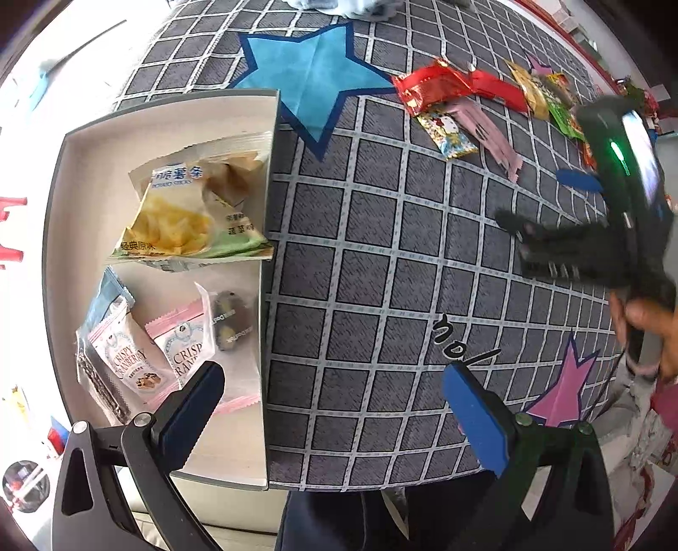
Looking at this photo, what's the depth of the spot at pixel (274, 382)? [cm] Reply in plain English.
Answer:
Maybe 21.2 cm.
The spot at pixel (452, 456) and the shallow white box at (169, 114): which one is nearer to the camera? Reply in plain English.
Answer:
The closer one is the shallow white box at (169, 114).
